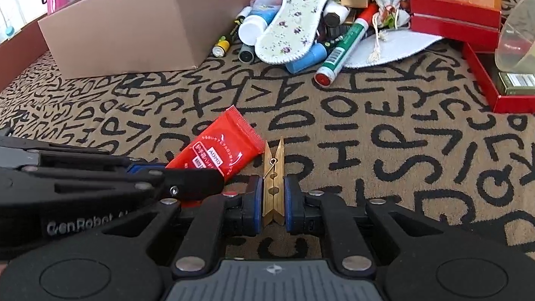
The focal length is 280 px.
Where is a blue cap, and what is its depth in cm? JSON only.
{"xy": [318, 53], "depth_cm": 27.2}
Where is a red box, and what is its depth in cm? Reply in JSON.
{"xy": [507, 104], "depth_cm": 17.2}
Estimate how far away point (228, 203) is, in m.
0.10
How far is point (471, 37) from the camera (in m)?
0.23
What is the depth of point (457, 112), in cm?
19.0
